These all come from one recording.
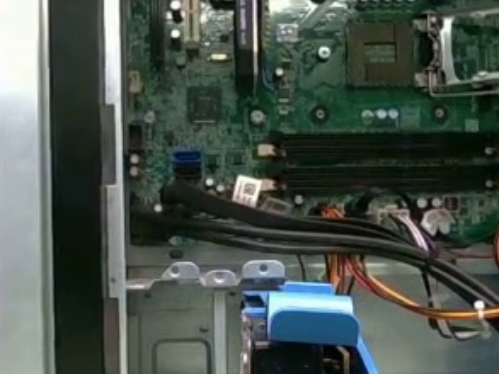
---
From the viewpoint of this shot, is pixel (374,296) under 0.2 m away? No
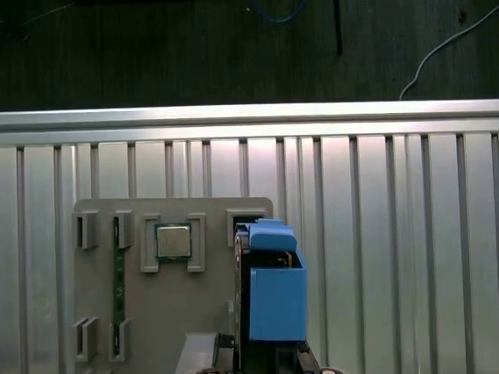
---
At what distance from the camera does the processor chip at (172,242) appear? Estimated at 0.344 m.
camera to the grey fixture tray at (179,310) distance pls Approximately 0.352 m.
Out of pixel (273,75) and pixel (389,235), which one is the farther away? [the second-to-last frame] Pixel (273,75).
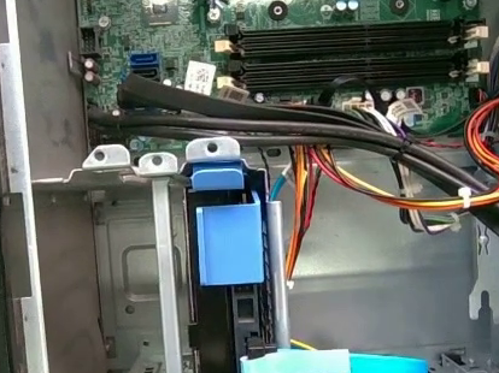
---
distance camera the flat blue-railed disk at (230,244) 0.154 m from the camera.
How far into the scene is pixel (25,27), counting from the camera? Maybe 0.210 m.
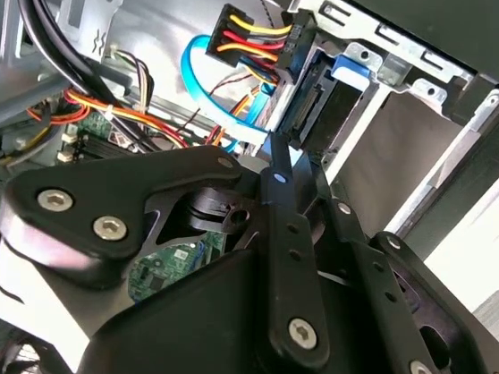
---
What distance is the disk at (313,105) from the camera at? Roughly 0.170 m.
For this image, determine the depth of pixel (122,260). Roughly 0.069 m from the viewpoint.
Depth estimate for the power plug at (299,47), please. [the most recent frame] 0.132 m from the camera.
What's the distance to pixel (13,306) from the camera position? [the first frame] It's about 0.424 m away.
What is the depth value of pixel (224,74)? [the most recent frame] Roughly 0.314 m.
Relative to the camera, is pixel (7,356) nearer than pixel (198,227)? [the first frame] No
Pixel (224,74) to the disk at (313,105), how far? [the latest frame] Close to 0.164 m.
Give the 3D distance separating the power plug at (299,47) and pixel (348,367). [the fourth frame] It comes to 0.108 m.
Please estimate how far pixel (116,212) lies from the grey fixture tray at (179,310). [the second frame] It comes to 0.118 m.
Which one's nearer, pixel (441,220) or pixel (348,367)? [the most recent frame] The closer one is pixel (348,367).
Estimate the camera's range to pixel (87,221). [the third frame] Close to 0.288 m.
